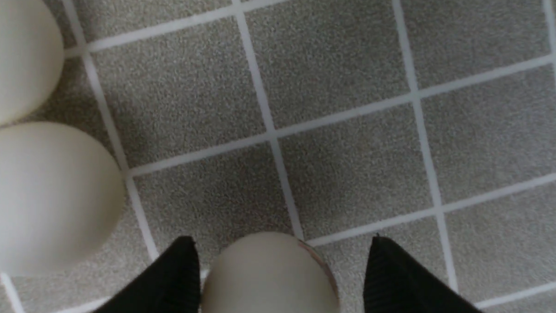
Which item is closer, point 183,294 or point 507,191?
point 183,294

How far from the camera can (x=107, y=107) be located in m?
0.127

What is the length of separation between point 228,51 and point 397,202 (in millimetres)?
73

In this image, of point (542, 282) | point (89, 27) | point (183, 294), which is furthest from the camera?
point (542, 282)

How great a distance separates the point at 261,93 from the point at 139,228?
58 millimetres

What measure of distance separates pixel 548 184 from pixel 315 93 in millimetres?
86

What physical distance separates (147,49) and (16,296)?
9.0cm

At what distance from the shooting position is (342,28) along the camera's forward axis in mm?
129

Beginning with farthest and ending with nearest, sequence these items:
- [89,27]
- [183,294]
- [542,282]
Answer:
[542,282], [89,27], [183,294]

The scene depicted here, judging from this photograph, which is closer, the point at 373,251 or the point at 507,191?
the point at 373,251

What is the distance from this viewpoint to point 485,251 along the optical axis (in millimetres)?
144

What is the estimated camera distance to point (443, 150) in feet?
0.451

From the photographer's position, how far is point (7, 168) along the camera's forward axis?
0.095 meters

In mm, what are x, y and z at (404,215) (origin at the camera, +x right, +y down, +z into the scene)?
(42, 20, 140)

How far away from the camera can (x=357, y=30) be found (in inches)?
5.11

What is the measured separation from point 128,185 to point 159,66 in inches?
1.50

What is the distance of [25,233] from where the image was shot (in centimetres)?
9.5

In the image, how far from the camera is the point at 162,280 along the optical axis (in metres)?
0.089

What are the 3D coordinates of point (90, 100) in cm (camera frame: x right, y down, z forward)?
(-5.7, -1.7, 12.6)

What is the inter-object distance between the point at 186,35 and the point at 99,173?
0.161 ft

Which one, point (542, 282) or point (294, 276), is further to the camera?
point (542, 282)

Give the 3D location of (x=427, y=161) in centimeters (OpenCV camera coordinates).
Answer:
(4.9, 0.2, 13.8)

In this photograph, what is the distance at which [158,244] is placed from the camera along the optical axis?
134 millimetres
